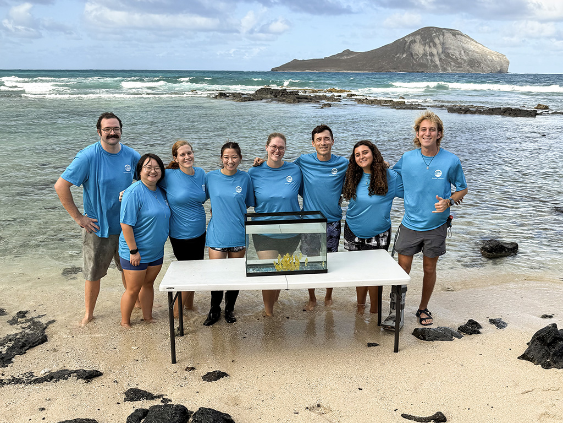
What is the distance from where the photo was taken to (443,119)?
25.8m

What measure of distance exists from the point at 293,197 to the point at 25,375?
2843 mm

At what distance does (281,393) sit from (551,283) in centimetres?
410

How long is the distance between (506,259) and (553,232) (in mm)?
1745

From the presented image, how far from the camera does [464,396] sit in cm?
367

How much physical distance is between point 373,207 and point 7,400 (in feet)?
11.7

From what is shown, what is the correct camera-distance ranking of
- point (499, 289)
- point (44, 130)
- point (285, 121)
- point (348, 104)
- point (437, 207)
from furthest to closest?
point (348, 104), point (285, 121), point (44, 130), point (499, 289), point (437, 207)

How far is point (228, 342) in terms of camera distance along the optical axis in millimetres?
4609

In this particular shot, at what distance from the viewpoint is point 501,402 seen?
3568 mm

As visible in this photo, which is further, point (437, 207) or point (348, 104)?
point (348, 104)

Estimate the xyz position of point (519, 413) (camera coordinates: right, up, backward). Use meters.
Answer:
(1.71, -1.45, -3.43)

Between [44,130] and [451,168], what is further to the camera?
[44,130]

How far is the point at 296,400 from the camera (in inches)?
144

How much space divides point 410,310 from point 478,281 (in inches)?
53.6

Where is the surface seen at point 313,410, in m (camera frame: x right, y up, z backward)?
(0.23, -1.48, -3.54)

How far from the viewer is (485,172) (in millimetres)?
12914

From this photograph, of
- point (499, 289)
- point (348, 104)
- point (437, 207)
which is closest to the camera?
point (437, 207)

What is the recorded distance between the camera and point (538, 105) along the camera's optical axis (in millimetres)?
31875

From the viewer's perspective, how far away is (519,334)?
4.65 meters

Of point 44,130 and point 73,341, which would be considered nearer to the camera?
point 73,341

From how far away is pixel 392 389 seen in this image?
378 centimetres

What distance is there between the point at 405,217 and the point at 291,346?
1.73 meters

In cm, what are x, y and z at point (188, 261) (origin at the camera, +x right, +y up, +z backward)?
(-88, -47, -455)
